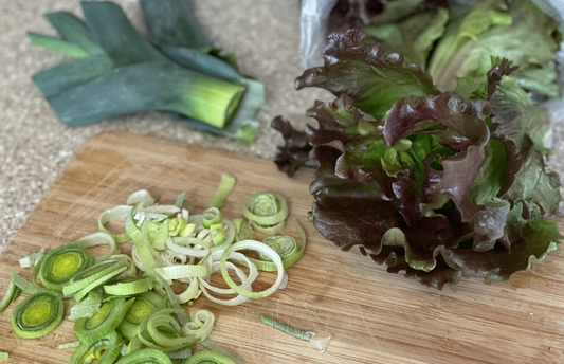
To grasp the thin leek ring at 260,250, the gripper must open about 34 millimetres.
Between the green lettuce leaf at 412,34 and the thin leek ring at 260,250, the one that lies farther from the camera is the green lettuce leaf.
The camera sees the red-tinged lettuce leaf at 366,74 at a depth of 473 millimetres.
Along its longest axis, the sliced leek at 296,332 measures 42 millimetres.
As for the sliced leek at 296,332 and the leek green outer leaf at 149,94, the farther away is the leek green outer leaf.
